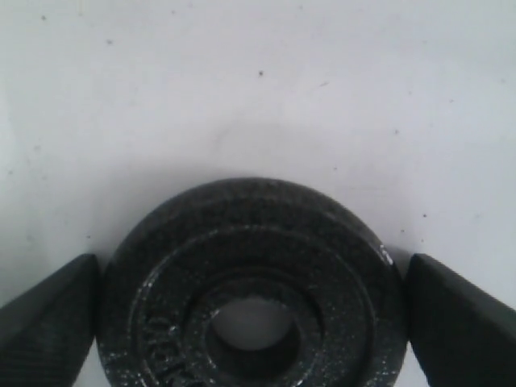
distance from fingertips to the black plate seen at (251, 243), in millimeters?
The black plate seen at (251, 243) is 23 millimeters away.
